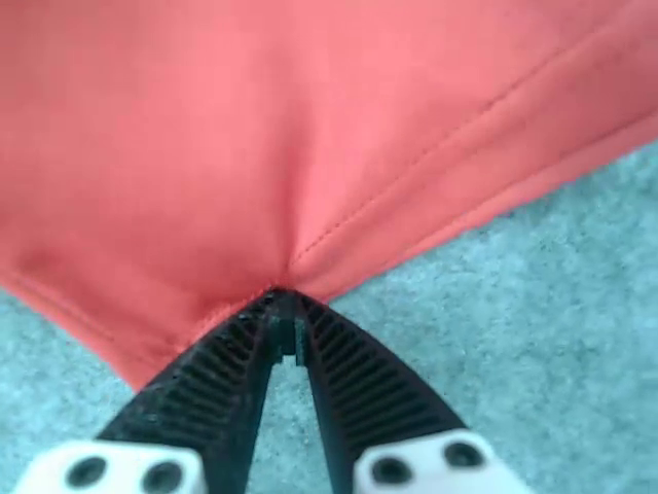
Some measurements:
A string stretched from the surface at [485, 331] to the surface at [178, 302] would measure 9cm.
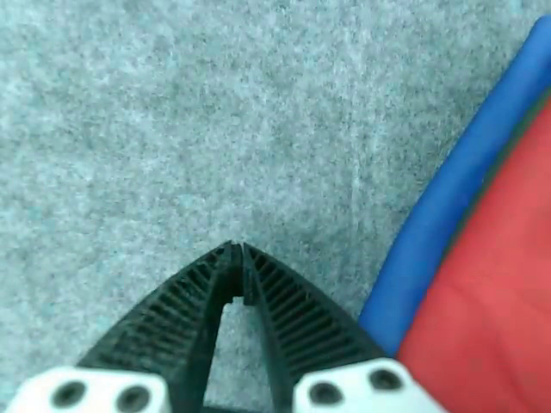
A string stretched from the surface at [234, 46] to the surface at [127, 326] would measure 10cm.
